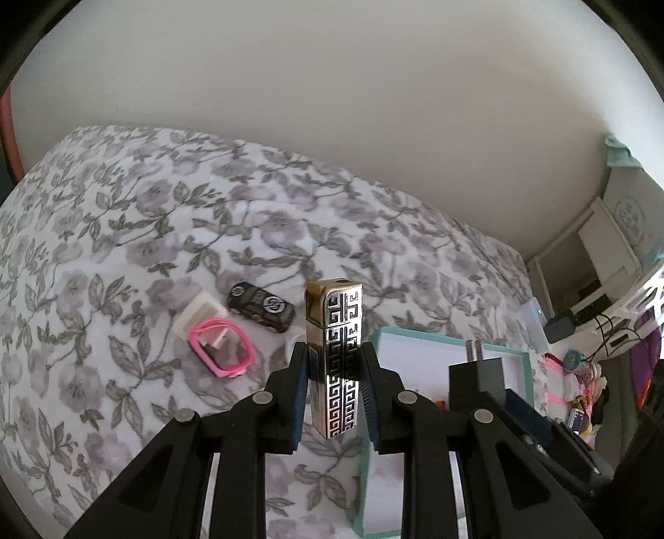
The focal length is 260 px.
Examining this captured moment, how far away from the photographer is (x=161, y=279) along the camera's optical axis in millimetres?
246

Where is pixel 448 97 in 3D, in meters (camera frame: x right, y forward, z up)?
(0.211, 0.328, 0.335)

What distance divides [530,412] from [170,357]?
312 millimetres

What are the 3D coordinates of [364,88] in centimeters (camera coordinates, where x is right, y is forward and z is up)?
(5.9, 34.4, 34.2)

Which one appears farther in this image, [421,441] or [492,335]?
[492,335]

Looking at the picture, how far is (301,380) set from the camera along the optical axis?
95 mm

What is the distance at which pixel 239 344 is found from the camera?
242 mm

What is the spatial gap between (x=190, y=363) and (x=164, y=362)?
29 millimetres

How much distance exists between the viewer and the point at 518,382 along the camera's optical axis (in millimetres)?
316

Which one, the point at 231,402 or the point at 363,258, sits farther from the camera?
the point at 363,258

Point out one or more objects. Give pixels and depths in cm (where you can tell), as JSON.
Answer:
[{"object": "white box", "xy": [199, 312], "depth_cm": 21.3}, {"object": "black toy car", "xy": [261, 306], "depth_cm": 24.3}, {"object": "gold lighter", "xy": [337, 356], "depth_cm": 10.6}, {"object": "pink coiled cable", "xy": [219, 346]}, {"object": "flowered bed", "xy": [124, 231], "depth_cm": 25.6}]

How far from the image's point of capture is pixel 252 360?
226 millimetres

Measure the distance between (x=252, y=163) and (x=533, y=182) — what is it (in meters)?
0.594

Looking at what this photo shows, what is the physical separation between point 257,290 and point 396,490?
10.38 inches

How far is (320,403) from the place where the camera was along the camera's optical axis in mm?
112

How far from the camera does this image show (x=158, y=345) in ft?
0.697

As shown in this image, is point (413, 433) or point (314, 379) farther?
point (314, 379)

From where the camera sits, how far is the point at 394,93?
13.54 inches
